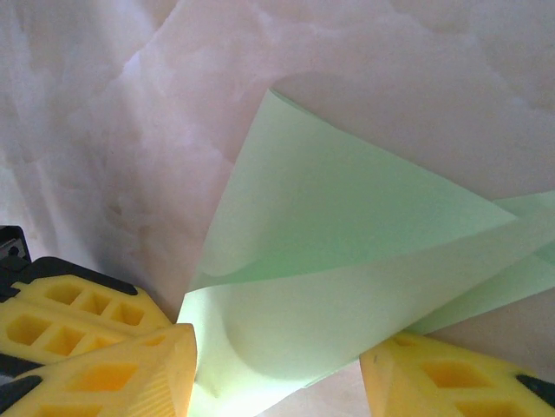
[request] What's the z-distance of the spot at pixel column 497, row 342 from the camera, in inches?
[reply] It's roughly 3.0 inches from the lens.
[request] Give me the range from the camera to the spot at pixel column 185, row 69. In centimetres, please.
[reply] Looks like 11.0 centimetres.
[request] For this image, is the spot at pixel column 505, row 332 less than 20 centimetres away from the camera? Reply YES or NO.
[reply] YES
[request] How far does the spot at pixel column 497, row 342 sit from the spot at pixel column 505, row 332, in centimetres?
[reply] Around 0.3 centimetres.
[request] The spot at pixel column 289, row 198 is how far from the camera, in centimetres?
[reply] The depth is 9.5 centimetres.
